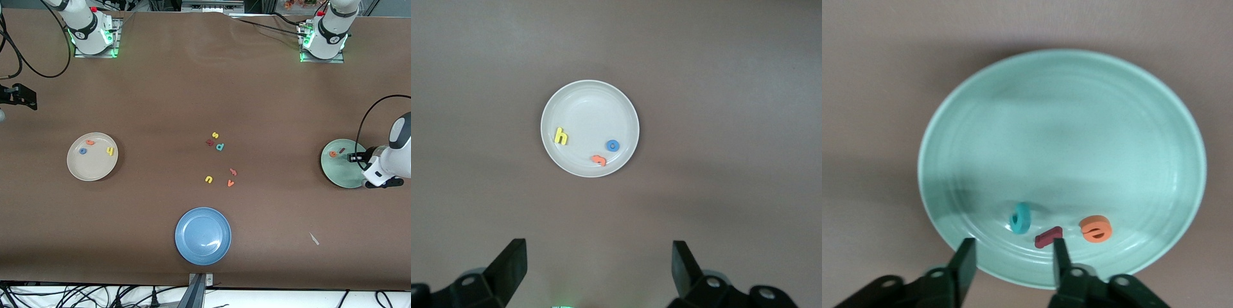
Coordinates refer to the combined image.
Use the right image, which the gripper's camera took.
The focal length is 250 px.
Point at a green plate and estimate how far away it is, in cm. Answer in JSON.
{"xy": [1092, 115], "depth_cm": 17.0}
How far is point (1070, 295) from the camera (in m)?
0.092
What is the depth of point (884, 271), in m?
0.268
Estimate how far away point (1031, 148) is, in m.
0.184
